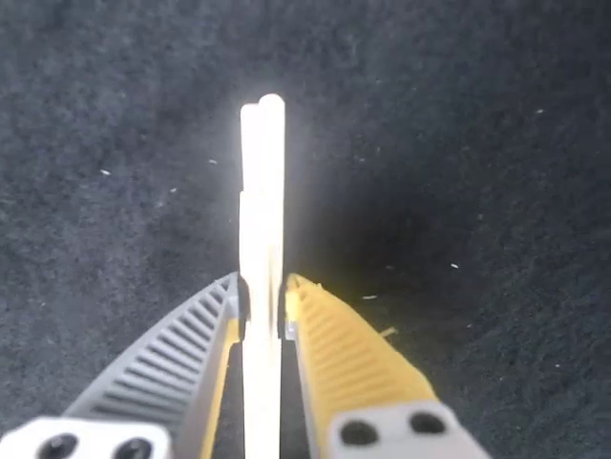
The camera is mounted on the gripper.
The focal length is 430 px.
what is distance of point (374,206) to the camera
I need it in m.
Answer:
0.111m
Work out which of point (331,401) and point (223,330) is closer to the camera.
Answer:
point (331,401)
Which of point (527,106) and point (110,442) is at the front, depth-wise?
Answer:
point (110,442)
